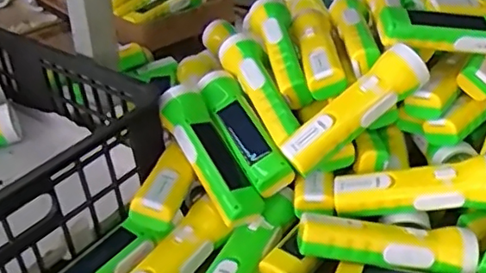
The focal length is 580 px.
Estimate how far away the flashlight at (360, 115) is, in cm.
59.6
